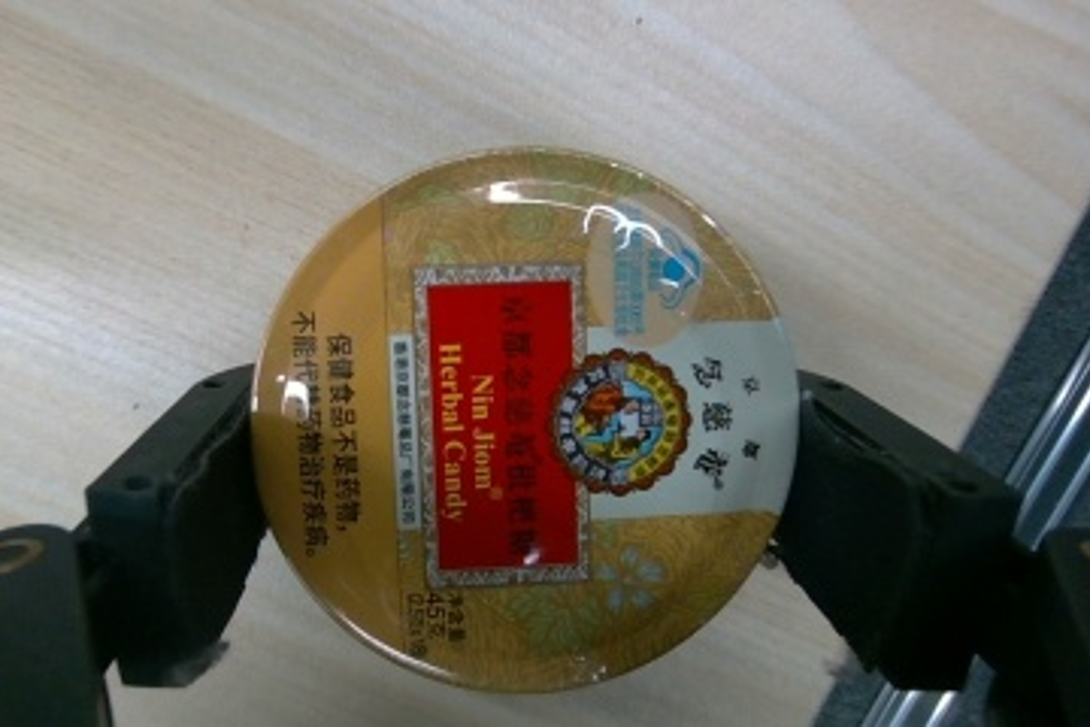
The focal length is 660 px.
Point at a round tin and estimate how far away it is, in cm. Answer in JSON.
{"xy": [525, 413], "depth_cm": 7.4}
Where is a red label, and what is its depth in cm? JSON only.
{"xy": [498, 352], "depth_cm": 7.0}
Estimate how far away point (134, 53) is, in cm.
10.1
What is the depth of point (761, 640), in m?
0.111
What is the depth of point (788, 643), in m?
0.111
